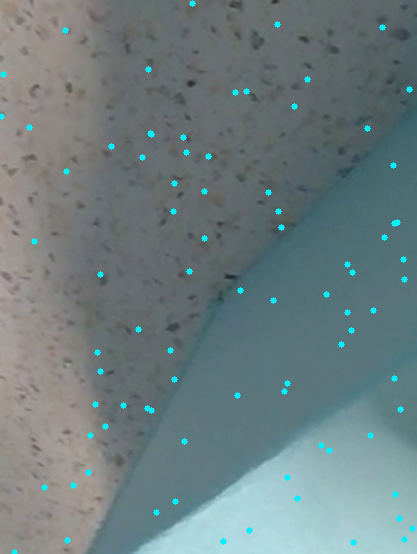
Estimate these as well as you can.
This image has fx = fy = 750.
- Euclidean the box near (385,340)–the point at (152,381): 0.16 m
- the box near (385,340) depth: 0.10 m
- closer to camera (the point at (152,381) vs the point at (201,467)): the point at (201,467)
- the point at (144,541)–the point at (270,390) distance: 0.03 m
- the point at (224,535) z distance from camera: 0.12 m
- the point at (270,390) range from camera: 0.13 m
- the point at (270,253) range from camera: 0.21 m
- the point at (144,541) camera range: 0.13 m
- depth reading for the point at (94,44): 0.19 m
